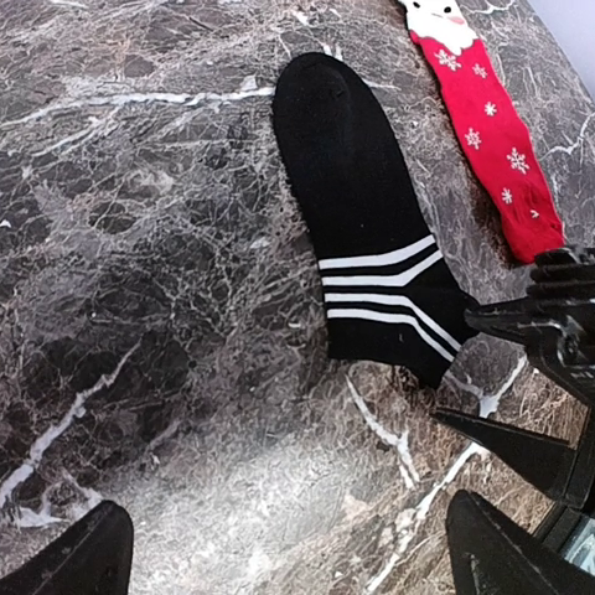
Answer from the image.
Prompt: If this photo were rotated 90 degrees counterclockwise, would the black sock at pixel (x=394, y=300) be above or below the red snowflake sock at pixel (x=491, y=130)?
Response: below

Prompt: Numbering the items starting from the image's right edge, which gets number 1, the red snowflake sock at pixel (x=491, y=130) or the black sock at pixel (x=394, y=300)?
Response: the red snowflake sock

